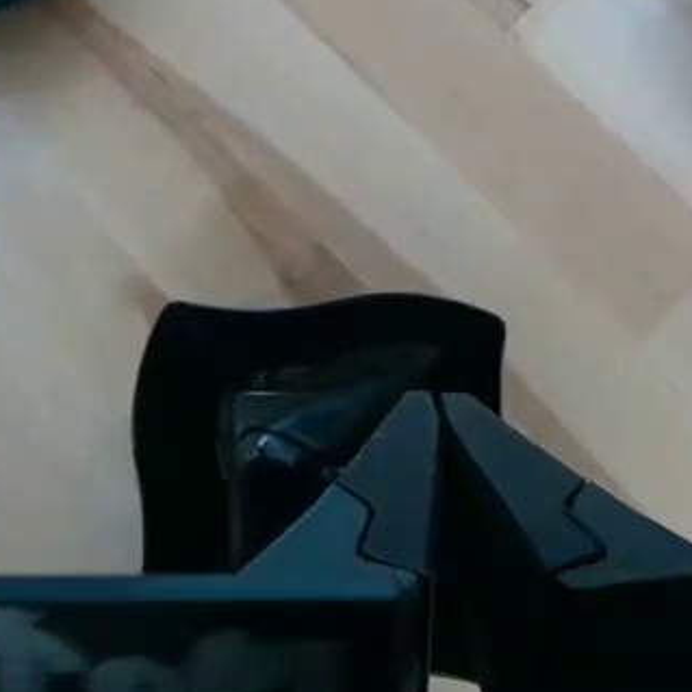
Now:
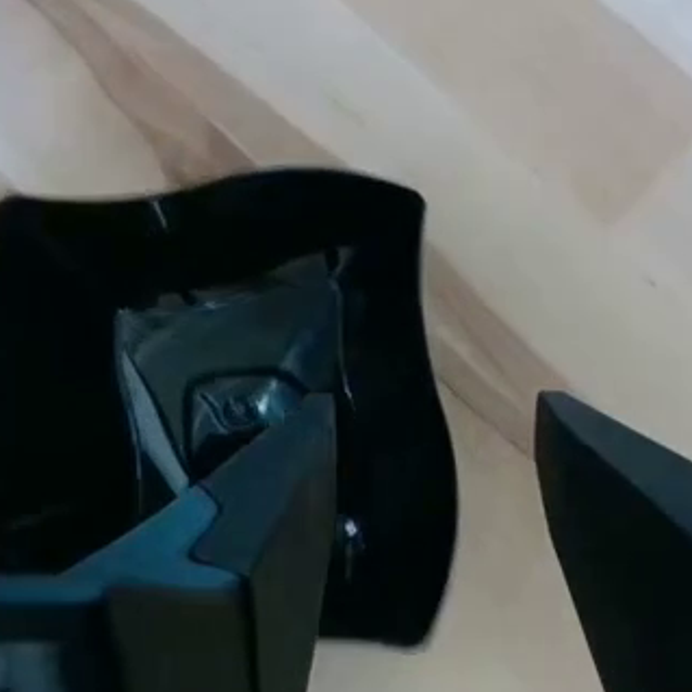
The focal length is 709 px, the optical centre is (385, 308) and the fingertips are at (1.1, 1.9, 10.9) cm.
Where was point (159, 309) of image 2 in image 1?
[284, 391]
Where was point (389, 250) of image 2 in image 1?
[475, 360]
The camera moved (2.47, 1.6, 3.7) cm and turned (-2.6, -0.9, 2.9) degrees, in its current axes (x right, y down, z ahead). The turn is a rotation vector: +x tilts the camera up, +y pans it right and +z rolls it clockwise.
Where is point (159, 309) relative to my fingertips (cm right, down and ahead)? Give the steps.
Same point in image 1: (284, 391)
Lens distortion: small
Without the rotation = (284, 391) rotated by (2.6, 0.9, -2.9) degrees = (299, 363)
Shift in x = 299 - 159 = 140 px
Pixels from centre = 299 - 385 = -86 px
Depth = (focal length × move right - pixels from centre × move ahead) / shift = (709 × 2.47 - (-86) × 3.7) / 140 = (1751.23 - (-318.2)) / 140 = 2069.43 / 140 = 14.8 cm
Right of the camera = (x - centre x) × depth / focal length = (159 - 385) × 14.8 / 709 = -4.7 cm
Down from the camera = (y - centre y) × depth / focal length = (309 - 308) × 14.8 / 709 = 0.0 cm
Offset = (right, down, depth) - fingertips = (-4.7, 0.0, 14.8) - (1.1, 1.9, 10.9) = (-5.8, -1.9, 3.9) cm
Between the fingers? no
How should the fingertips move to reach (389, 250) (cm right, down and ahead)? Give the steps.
Same point in image 1: (475, 360)
Lens distortion: small
Without the rotation = (475, 360) rotated by (2.6, 0.9, -2.9) degrees = (488, 323)
Shift in x = 488 - 389 = 99 px
Pixels from centre = 488 - 385 = 103 px
Depth = (focal length × move right - pixels from centre × move ahead) / shift = (709 × 2.47 - 103 × 3.7) / 99 = (1751.23 - 381.1) / 99 = 1370.13 / 99 = 13.8 cm
Right of the camera = (x - centre x) × depth / focal length = (389 - 385) × 13.8 / 709 = 0.1 cm
Down from the camera = (y - centre y) × depth / focal length = (250 - 308) × 13.8 / 709 = -1.1 cm
Offset = (right, down, depth) - fingertips = (0.1, -1.1, 13.8) - (1.1, 1.9, 10.9) = (-1.0, -3.0, 2.9) cm
Between the fingers? no
